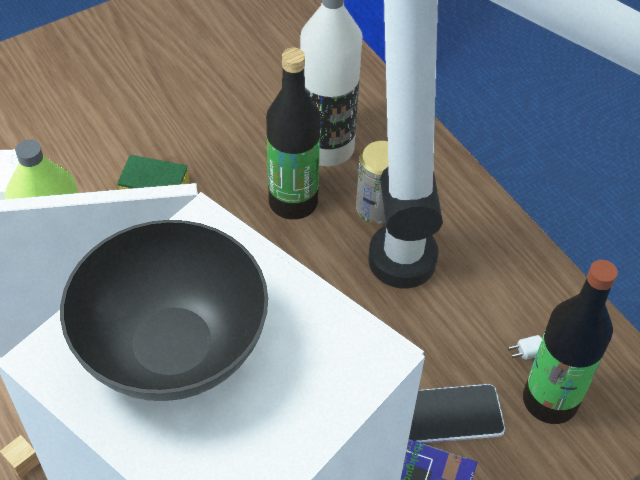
Give me the depth of the block located at (20, 456). I need it in m.

1.32 m.

Does point (409, 421) sit beyond the 0.7 m mark from the camera? True or false?

True.

please estimate depth for the bottle located at (293, 143)
I need it in m.

1.45 m.

Give me the depth of the bowl located at (164, 309). I need it in m.

0.89 m.

